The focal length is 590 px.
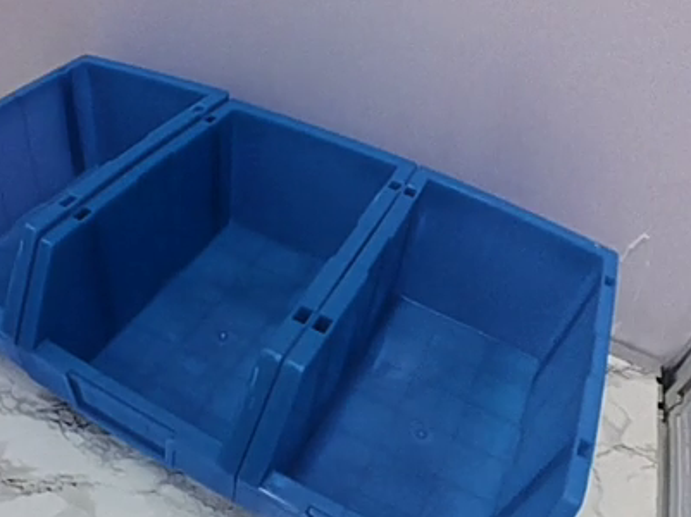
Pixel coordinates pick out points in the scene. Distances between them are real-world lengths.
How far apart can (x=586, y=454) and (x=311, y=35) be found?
0.336 metres

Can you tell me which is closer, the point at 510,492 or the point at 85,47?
the point at 510,492

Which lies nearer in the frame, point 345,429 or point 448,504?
point 448,504

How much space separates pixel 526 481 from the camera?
0.306 m

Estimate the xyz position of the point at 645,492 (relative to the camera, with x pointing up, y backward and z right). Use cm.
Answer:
(-16.0, -37.4, 22.4)

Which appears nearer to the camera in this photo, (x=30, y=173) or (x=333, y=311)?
(x=333, y=311)

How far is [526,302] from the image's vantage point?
1.383ft

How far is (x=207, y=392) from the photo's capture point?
36.7 cm

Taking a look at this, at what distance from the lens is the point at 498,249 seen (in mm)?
407

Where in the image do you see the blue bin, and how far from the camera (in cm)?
[143, 404], 29.4 cm

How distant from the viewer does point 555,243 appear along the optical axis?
387mm

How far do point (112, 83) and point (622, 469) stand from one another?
1.646 ft

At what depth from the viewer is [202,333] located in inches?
15.89

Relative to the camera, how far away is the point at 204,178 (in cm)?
42.6

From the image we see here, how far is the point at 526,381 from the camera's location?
424mm

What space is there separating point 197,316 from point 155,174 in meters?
0.108

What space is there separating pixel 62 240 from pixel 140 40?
0.244m

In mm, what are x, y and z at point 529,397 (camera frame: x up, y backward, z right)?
(-97, -413, 136)
